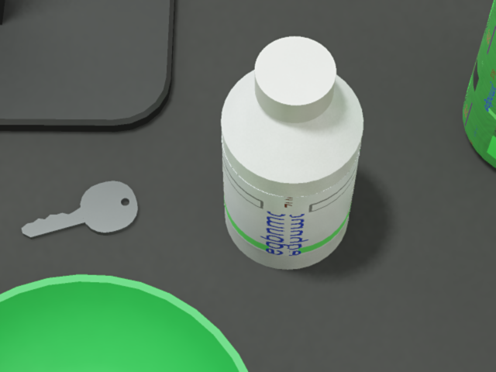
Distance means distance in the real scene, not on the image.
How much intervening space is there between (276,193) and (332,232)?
0.179 feet

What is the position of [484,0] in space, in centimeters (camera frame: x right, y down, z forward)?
(11.8, -9.3, 61.5)

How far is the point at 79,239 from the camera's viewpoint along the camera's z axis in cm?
55.5

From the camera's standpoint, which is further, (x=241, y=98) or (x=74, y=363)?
(x=74, y=363)

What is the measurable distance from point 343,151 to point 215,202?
0.10m

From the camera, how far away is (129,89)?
1.901ft

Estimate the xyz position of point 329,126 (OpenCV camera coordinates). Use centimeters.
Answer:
(3.1, -2.3, 46.8)

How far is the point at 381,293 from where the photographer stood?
542 millimetres

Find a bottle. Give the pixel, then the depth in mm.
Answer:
[290, 156], 469 mm

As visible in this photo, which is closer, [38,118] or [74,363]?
[74,363]

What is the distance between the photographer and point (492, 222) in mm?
558

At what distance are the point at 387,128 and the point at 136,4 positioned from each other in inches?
5.36

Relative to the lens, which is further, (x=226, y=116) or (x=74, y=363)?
(x=74, y=363)

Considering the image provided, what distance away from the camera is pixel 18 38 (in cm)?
59.3

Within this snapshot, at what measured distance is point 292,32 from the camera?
606 mm

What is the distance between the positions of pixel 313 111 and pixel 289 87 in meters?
0.01

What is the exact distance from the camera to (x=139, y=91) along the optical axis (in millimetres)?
579

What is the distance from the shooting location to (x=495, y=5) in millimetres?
501
